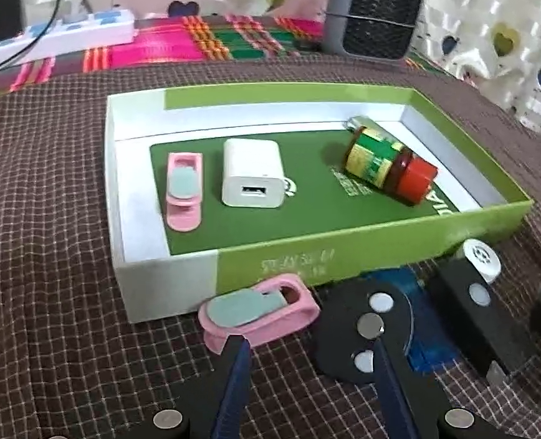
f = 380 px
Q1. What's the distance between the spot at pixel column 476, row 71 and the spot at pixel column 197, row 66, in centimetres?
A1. 64.2

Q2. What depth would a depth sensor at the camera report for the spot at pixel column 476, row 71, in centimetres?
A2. 69.7

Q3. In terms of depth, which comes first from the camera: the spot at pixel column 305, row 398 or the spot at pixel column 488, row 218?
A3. spot at pixel column 305, row 398

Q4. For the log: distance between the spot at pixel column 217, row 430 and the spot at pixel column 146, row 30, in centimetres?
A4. 46.8

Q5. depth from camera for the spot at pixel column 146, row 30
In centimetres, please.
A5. 41.9

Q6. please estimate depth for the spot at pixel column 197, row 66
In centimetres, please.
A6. 34.3

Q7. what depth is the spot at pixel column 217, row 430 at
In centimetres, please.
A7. 7.2

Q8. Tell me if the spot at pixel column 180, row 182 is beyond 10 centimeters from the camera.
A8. Yes.

